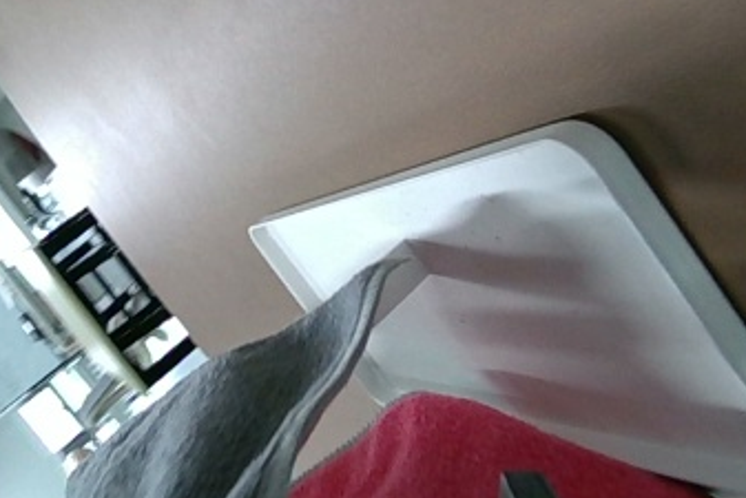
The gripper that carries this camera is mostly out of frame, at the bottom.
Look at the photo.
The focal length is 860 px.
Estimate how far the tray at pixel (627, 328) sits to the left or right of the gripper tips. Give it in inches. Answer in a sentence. Centering the tool tip on the tray at pixel (627, 328) calls for a sideways translation of 3.6 in to the right.
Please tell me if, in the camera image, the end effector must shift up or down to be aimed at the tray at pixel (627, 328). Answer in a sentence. To aim directly at the tray at pixel (627, 328), the end effector must shift, in its own camera frame, up.
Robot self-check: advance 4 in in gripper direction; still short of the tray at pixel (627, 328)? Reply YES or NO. NO.
